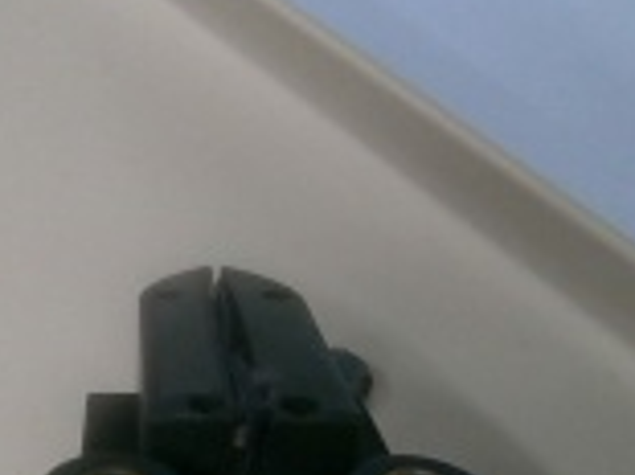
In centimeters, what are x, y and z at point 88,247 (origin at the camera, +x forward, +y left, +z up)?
(15.4, 4.1, -0.2)

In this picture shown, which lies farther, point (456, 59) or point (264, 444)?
point (456, 59)

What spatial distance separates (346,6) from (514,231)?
5.7 centimetres

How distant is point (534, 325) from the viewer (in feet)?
0.479

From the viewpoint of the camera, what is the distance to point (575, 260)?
0.144 metres

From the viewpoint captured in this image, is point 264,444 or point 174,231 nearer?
point 264,444

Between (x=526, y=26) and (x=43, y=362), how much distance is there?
4.12 inches

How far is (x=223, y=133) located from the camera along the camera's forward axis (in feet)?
0.537

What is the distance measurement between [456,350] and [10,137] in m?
0.090

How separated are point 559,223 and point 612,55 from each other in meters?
0.042

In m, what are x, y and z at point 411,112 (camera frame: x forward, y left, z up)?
(0.153, -0.014, 0.020)

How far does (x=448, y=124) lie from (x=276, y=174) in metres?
0.030

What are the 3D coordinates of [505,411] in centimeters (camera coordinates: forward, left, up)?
(14.1, -2.7, -2.6)

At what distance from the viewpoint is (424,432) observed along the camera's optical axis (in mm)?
139

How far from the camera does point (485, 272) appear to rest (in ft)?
0.492

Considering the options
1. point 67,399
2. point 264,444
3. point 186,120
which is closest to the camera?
point 264,444

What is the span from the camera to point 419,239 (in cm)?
15.3

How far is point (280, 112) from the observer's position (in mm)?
165

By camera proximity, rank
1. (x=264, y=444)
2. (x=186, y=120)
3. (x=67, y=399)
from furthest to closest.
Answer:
(x=186, y=120)
(x=67, y=399)
(x=264, y=444)

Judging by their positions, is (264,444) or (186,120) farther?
(186,120)

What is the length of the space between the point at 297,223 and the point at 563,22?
6.1 centimetres

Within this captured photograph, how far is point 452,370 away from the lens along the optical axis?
14.4 cm

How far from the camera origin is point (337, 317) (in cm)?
14.8
